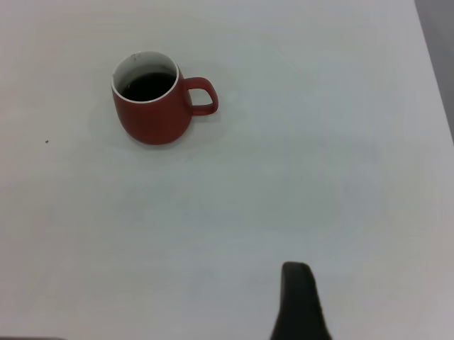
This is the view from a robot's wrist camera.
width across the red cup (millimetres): 97
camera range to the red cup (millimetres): 518
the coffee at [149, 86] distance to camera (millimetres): 557
